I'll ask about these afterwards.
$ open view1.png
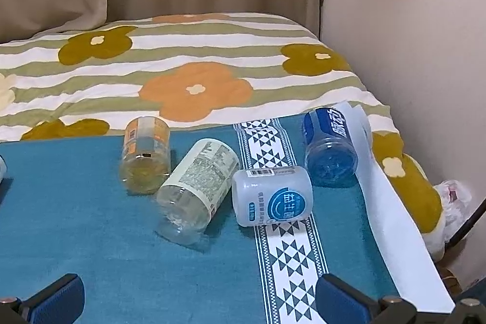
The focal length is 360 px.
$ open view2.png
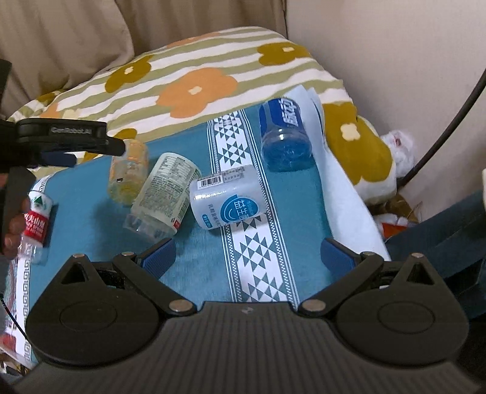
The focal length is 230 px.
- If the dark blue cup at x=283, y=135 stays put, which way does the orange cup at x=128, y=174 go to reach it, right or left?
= right
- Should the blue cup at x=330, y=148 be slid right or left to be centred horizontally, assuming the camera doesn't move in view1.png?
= left
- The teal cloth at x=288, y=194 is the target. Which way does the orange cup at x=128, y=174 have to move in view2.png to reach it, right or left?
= right
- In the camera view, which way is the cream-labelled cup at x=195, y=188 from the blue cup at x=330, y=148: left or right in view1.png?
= left
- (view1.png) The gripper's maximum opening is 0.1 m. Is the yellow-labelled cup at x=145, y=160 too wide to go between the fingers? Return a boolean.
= False
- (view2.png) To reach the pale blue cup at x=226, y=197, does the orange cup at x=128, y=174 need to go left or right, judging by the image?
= right
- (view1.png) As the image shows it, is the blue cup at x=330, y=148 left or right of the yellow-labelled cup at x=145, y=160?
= right
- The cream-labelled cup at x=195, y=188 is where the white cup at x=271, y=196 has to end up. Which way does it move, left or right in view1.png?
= left
